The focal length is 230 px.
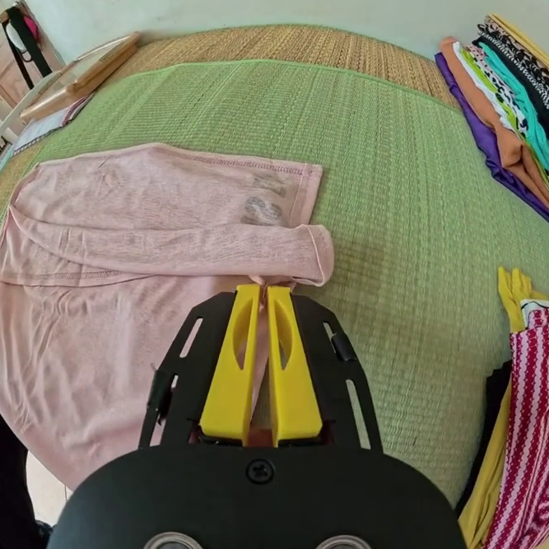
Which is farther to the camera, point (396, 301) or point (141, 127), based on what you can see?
point (141, 127)

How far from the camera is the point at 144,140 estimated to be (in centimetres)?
33.1

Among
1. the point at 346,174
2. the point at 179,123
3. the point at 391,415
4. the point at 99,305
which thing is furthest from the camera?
the point at 179,123

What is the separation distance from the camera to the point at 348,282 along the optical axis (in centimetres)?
23.5

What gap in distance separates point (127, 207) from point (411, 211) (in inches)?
14.74

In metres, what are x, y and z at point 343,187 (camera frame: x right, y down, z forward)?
(0.086, -0.109, 0.274)

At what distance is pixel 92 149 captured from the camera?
1.129 ft

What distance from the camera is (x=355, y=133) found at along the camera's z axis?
305 millimetres

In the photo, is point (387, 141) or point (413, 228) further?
point (387, 141)

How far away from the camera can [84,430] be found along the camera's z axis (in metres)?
0.175

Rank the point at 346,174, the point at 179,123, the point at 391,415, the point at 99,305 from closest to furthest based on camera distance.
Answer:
the point at 391,415
the point at 99,305
the point at 346,174
the point at 179,123

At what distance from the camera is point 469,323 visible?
0.213 meters

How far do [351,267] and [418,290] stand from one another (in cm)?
8.3

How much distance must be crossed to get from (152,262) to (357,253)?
0.227m

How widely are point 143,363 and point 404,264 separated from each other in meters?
0.300

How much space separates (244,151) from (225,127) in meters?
0.065

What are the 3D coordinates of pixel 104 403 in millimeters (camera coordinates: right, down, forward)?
(-187, 139, 188)

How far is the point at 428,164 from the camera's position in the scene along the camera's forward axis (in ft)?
0.939

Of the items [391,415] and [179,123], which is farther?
[179,123]

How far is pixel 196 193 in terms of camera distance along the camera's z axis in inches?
10.49

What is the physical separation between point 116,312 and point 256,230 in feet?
0.599

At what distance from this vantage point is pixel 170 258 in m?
0.237

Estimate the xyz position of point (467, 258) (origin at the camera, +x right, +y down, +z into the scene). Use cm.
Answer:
(24.6, -2.6, 23.7)
